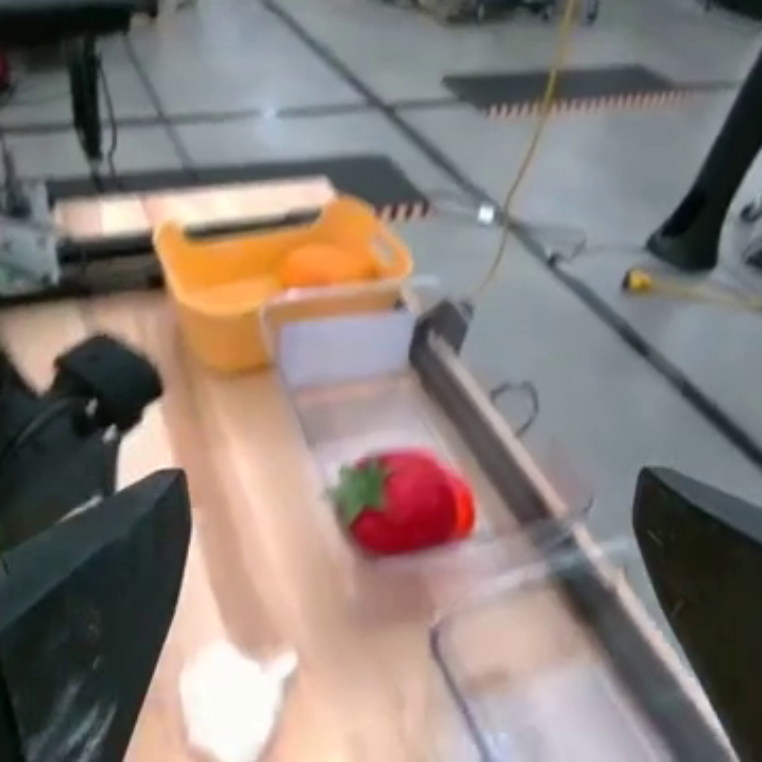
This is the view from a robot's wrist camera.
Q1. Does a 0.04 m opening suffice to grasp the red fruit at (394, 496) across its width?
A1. no

